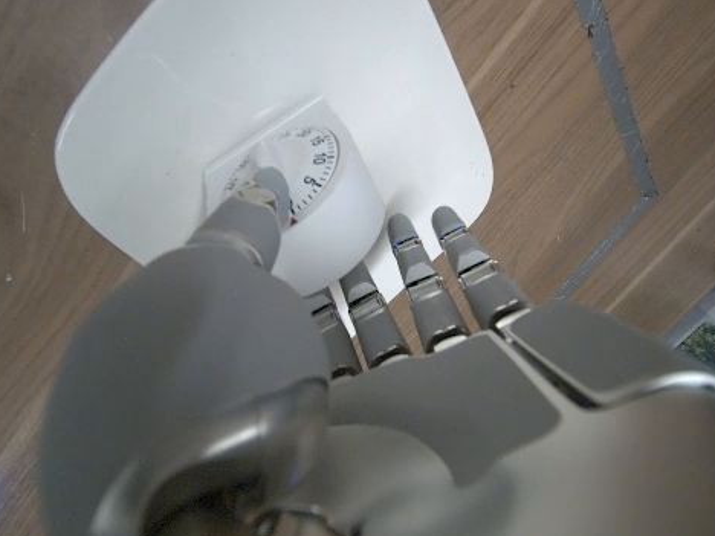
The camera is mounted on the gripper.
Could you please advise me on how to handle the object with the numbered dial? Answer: Please grip it gently by its sturdy body and keep it level, avoiding pressure on the dial face.
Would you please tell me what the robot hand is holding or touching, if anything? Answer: The robot hand appears to be touching the white scale, with its thumb over the dial housing and its other fingers beside it.
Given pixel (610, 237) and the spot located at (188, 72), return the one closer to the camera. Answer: spot located at (188, 72)
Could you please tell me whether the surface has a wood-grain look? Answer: Yes, the surface has a brown wood-grain look.
